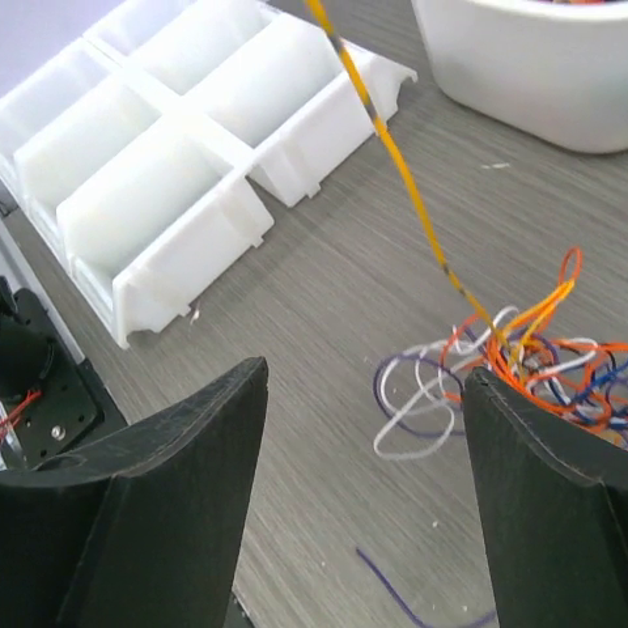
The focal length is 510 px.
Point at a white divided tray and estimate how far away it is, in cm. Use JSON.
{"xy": [127, 149], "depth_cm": 45.3}
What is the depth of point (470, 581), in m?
0.30
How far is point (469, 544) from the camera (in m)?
0.31
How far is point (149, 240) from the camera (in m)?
0.50
